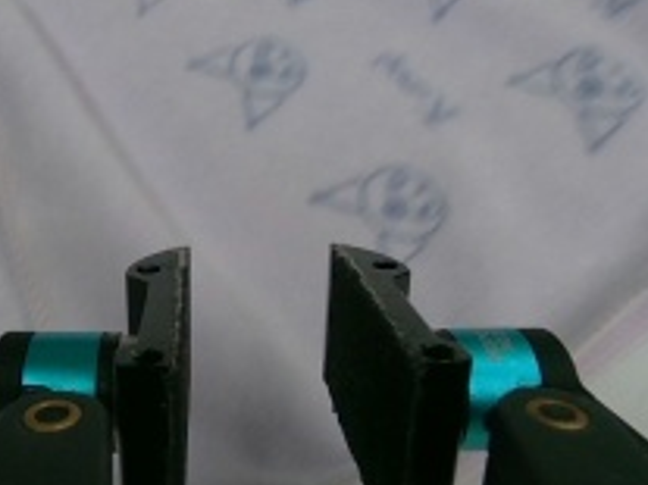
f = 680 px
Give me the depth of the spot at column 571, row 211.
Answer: 19.8 centimetres
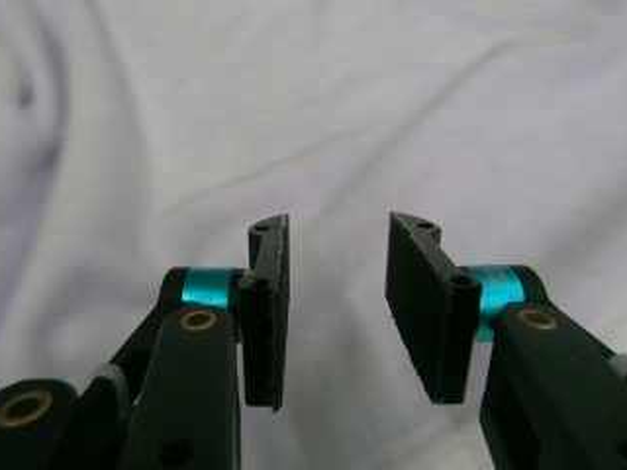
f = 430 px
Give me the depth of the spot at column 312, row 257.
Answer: 14.8 centimetres
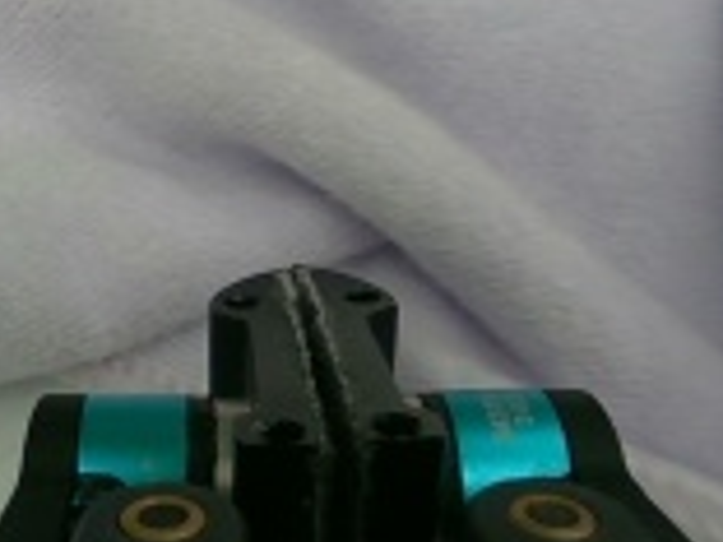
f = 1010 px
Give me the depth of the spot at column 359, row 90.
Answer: 13.0 centimetres
